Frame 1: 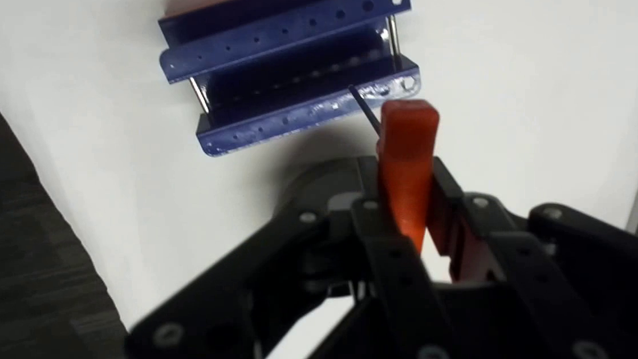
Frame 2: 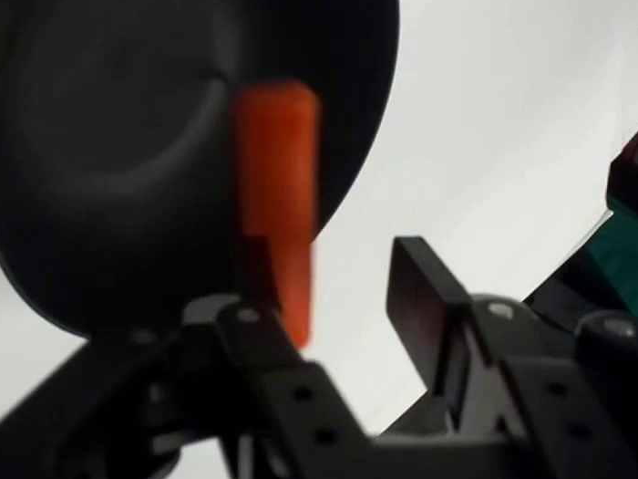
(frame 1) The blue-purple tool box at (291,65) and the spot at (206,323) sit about 327 mm from each other.
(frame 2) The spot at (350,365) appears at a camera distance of 494 mm.
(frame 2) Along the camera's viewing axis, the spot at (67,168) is 258 mm out.
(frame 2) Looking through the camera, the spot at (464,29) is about 399 mm away.
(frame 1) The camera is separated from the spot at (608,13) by 418 mm.
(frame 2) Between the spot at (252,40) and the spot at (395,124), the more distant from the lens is the spot at (395,124).
